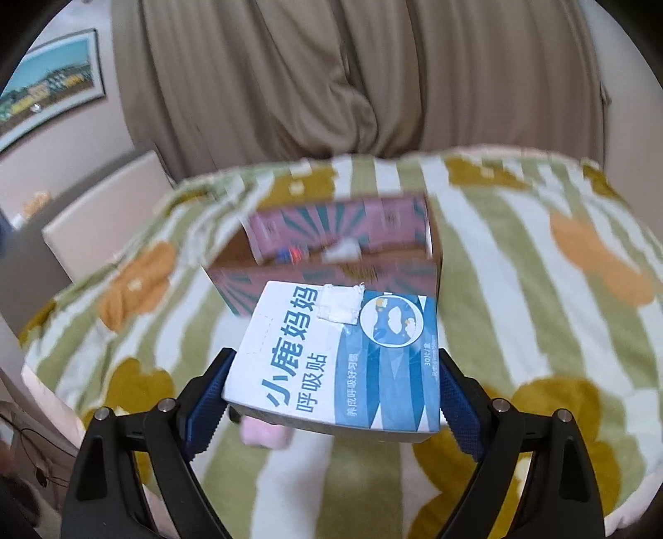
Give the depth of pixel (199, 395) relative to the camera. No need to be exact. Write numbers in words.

Seven centimetres.

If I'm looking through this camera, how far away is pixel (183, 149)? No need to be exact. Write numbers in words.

Ninety-seven centimetres.

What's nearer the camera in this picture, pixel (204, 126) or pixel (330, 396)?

Pixel (330, 396).

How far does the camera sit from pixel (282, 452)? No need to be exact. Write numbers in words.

Twenty-two centimetres.

